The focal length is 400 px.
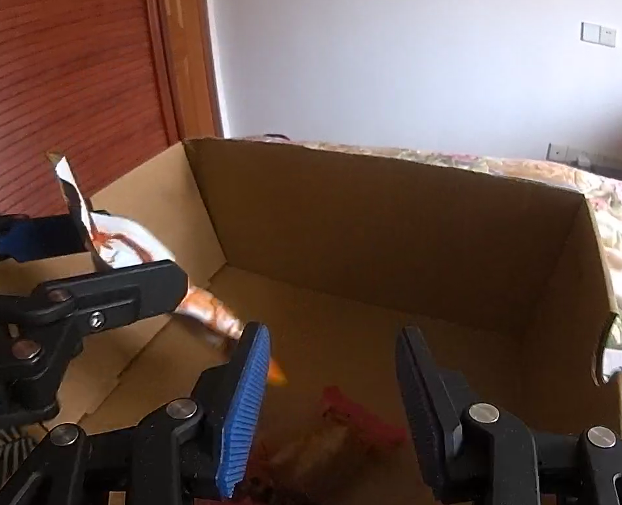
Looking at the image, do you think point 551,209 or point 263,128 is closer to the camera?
point 551,209

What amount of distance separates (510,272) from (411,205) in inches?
3.21

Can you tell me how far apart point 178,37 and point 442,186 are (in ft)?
6.309

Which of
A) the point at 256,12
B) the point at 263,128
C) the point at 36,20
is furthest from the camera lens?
the point at 263,128

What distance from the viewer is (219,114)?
2.170m

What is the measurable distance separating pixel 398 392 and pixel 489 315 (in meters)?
0.089

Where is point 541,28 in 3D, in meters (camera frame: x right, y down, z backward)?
(0.978, -0.950, -1.328)

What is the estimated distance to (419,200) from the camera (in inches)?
9.88

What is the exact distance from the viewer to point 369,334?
0.294m

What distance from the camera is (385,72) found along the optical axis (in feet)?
5.731

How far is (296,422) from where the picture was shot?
235 millimetres

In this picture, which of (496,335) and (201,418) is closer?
(201,418)

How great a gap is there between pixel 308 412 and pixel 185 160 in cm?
21.5

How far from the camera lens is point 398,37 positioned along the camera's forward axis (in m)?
1.623

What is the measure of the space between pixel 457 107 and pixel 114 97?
4.796 ft

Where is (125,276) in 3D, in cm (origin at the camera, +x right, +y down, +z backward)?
(-6.0, 0.8, -12.2)

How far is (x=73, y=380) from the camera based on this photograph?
9.27 inches

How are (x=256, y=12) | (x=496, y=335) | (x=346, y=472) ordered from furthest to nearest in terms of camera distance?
(x=256, y=12)
(x=496, y=335)
(x=346, y=472)

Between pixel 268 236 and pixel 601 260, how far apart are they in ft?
0.804

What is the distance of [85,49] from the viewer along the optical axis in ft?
2.595

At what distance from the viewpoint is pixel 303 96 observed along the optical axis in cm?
198.9

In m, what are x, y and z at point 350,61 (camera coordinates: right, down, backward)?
(0.182, -0.915, -1.781)

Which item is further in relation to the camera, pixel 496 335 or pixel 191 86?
pixel 191 86
